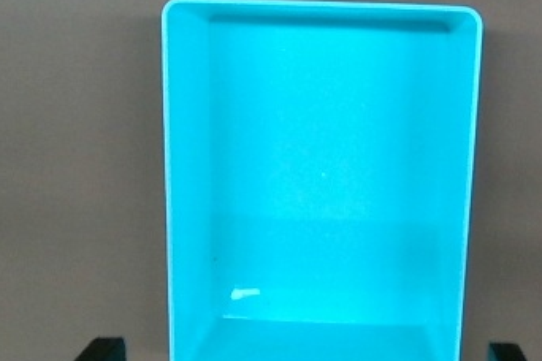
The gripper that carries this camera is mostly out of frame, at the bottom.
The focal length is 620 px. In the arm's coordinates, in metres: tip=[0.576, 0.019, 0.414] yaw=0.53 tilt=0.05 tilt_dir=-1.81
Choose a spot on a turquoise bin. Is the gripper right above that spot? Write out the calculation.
Turquoise bin: at (322, 117)
Going straight down, the gripper lands at: (350, 130)
Gap right in the picture ≈ -0.027 m
Gap up in the picture ≈ 0.012 m
Picture right, in the arm's axes = (cos(yaw), sin(yaw)) = (cos(0.53), sin(0.53)) = (0.863, 0.506)
Picture up, in the arm's axes = (-sin(yaw), cos(yaw)) = (-0.506, 0.863)
Move = gap right × picture right + gap up × picture up = -0.027 × (0.863, 0.506) + 0.012 × (-0.506, 0.863) = (-0.029, -0.003) m
Goal = tip + move = (0.576, 0.019) + (-0.029, -0.003) = (0.547, 0.016) m
Length of the move = √((-0.029)² + (-0.003)²) = 0.029 m
Lined up (within 0.02 m)? 0.029 ≥ 0.02, so no
